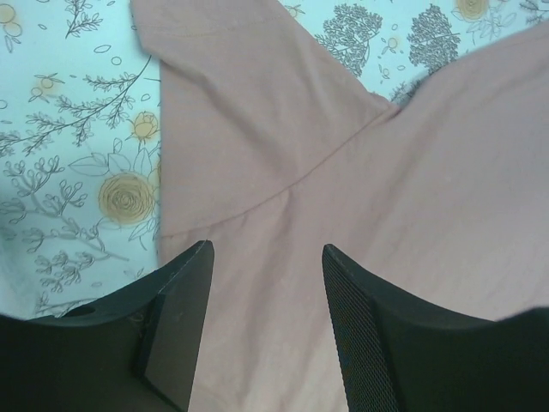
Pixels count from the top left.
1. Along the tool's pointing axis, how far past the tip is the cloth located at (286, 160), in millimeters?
129
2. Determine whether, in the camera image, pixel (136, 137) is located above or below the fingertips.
above
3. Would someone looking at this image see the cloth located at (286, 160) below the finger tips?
no
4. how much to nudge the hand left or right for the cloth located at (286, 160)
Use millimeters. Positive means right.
17
